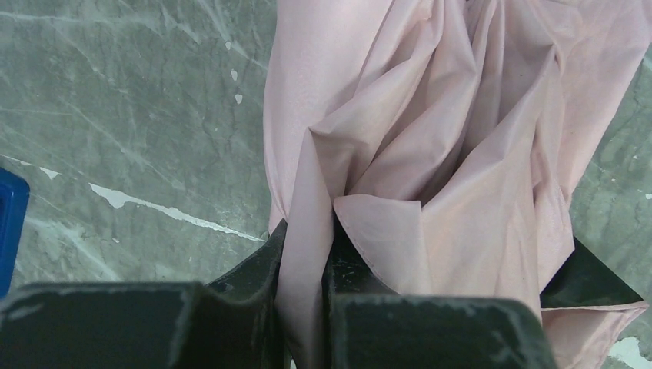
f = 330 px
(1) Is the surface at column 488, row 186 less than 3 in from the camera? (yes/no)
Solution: No.
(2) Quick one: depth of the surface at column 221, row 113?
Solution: 6 in.
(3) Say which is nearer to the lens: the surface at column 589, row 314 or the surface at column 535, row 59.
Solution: The surface at column 535, row 59.
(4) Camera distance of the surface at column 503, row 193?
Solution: 4 in.
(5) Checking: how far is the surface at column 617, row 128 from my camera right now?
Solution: 6 in.
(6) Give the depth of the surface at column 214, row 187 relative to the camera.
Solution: 7 in.
